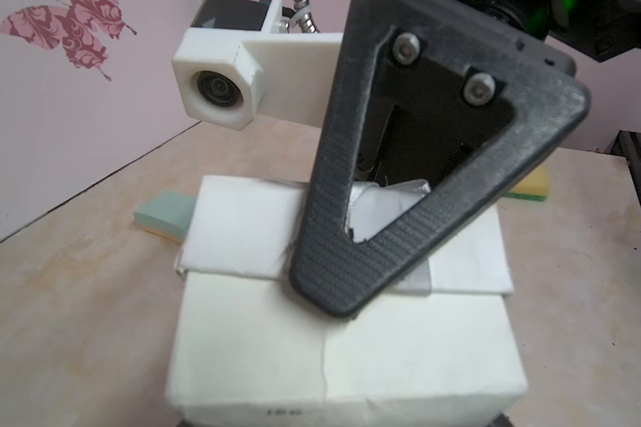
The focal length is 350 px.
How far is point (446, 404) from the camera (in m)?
0.066
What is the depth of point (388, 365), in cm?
6.8
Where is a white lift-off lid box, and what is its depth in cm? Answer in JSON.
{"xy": [285, 377], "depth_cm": 6.6}
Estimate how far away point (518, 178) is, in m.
0.082
